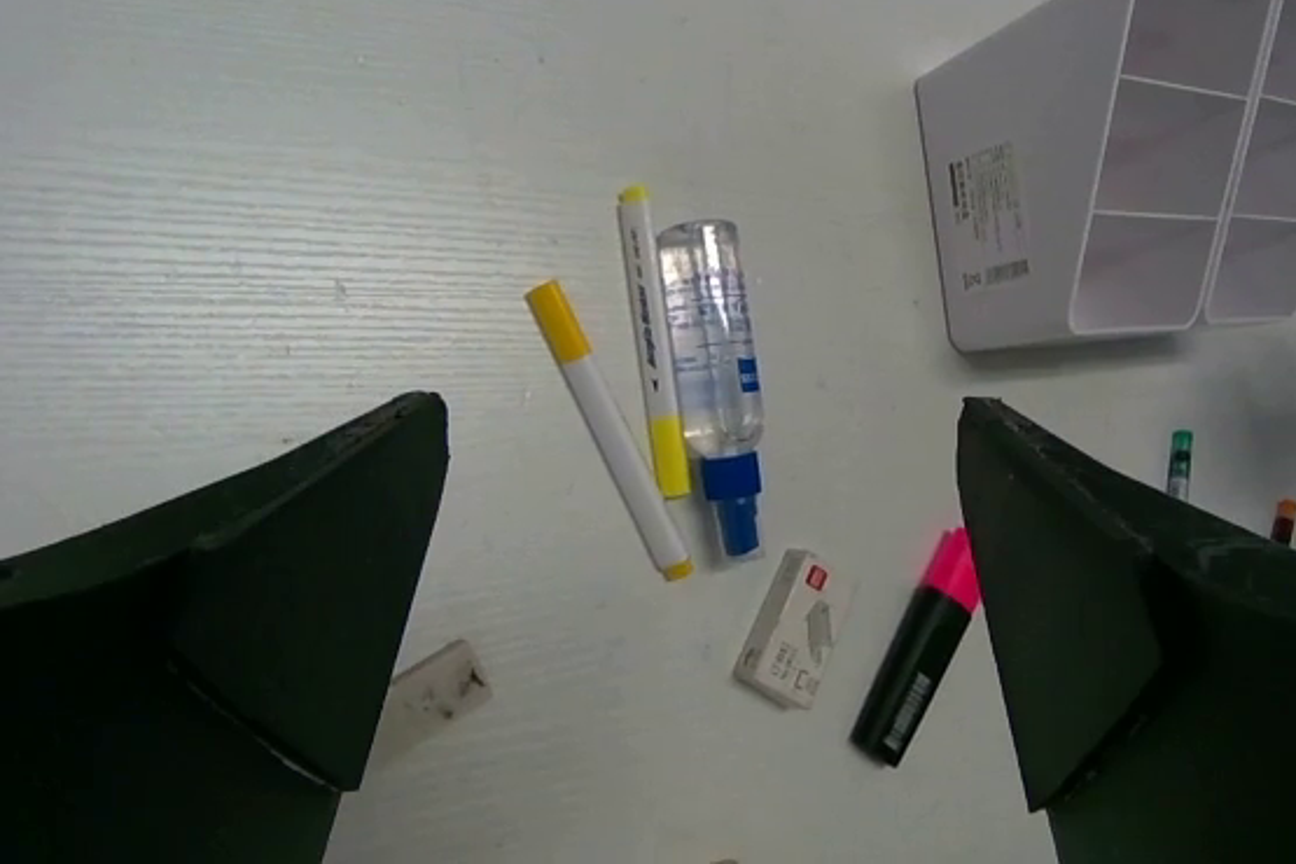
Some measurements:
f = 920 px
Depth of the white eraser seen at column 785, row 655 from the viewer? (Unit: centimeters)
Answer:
Maybe 35.6 centimeters.
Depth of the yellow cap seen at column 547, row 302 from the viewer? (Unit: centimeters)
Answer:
Maybe 34.2 centimeters.
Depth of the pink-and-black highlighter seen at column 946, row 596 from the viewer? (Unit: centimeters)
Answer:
Maybe 40.2 centimeters.
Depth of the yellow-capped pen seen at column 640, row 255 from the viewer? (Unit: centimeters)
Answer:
Maybe 36.2 centimeters.
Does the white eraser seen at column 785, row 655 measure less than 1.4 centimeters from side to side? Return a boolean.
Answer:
False
